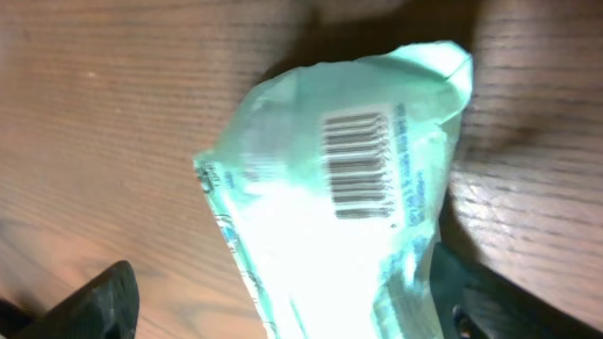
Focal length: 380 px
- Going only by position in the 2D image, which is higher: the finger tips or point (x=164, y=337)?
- The finger tips.
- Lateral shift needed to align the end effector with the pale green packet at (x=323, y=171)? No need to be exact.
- Right by 0.01 m.
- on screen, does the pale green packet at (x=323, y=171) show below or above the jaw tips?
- Above.
